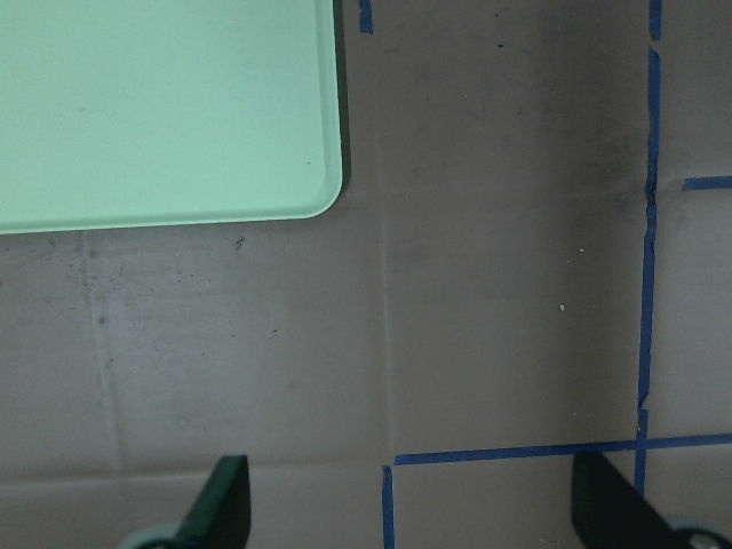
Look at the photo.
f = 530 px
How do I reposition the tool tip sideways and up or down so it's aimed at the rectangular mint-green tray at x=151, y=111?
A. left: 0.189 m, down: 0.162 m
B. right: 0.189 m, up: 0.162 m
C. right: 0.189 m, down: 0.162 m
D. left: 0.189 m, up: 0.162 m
D
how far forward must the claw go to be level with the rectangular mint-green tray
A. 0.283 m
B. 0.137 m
A
